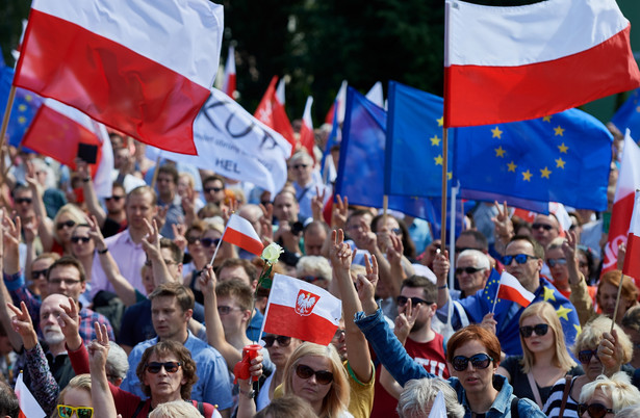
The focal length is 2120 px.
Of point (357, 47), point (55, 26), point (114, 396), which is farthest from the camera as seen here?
point (357, 47)

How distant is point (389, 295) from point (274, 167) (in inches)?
182

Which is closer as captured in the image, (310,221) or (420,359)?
(420,359)

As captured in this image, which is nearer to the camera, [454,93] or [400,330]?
[400,330]

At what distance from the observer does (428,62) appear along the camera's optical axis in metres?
57.9

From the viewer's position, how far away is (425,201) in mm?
21172

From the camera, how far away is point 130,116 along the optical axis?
14555 millimetres

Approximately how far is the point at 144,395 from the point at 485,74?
13.8ft

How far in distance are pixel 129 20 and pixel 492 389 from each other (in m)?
4.70

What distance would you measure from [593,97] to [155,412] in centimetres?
644

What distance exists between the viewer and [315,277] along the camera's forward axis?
16.2 meters

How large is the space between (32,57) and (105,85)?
2.45 feet

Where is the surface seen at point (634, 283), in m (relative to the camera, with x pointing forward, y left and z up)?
(15.84, -2.35, -0.56)

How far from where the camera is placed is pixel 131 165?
83.9 feet

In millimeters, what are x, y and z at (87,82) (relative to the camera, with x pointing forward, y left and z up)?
(14312, 1569, 855)

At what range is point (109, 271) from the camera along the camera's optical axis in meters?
17.1

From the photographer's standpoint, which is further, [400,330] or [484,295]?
[484,295]

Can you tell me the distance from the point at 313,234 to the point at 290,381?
7.35 meters

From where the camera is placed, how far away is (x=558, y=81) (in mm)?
15773

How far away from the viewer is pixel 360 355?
11.9m

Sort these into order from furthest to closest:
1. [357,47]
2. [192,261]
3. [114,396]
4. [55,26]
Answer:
[357,47] → [192,261] → [55,26] → [114,396]

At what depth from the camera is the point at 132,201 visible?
62.8 feet

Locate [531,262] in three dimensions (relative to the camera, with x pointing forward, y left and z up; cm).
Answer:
(1625, -162, -41)
